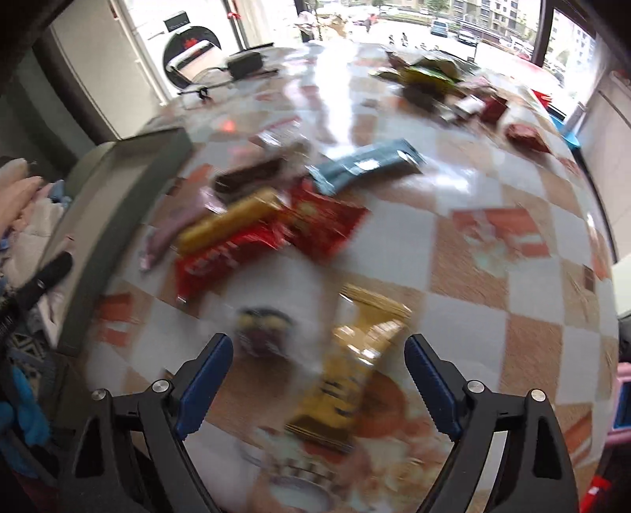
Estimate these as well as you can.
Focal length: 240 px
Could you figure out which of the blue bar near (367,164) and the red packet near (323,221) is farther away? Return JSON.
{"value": "blue bar"}

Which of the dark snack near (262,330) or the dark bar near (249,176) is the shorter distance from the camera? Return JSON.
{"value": "dark snack"}

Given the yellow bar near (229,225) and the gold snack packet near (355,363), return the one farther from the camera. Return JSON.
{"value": "yellow bar"}

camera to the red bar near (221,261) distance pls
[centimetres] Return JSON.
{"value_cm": 15.3}

